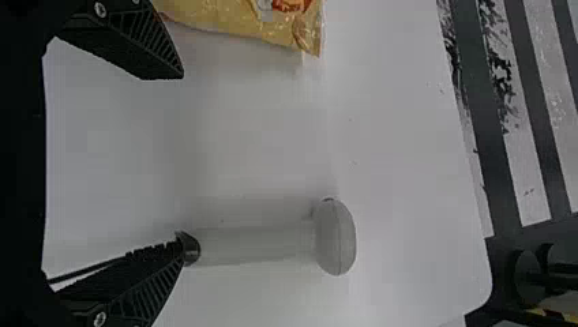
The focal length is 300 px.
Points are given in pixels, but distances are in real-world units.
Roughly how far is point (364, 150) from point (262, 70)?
15.6 cm

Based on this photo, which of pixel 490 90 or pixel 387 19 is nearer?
pixel 387 19

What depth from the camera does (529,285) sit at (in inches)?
68.83

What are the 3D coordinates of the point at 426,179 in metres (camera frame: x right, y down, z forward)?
(0.184, 0.024, 0.410)

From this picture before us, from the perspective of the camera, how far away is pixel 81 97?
0.23 m

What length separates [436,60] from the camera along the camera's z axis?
46.9cm

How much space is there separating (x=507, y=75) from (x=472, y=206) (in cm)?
222.3

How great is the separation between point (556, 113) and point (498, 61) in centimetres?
82.4

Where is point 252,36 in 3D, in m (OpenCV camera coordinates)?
(-0.039, -0.122, 0.286)

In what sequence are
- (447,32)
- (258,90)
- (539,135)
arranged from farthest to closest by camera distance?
1. (539,135)
2. (447,32)
3. (258,90)

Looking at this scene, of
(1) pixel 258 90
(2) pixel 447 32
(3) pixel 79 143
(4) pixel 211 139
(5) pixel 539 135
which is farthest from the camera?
(5) pixel 539 135

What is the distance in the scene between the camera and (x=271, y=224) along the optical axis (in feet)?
0.96

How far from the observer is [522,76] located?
2.23 meters

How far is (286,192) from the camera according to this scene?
30.7cm

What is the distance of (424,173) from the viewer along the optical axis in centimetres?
41.0

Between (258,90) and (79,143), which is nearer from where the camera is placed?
(79,143)

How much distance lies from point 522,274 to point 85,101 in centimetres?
226.0

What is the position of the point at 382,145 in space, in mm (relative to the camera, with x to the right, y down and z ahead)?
(115, -22, 382)

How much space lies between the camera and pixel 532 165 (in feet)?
6.80

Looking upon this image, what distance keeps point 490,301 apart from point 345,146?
1.80m

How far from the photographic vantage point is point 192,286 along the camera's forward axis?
0.25m

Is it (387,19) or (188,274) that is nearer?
(188,274)

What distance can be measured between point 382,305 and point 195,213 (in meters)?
0.24
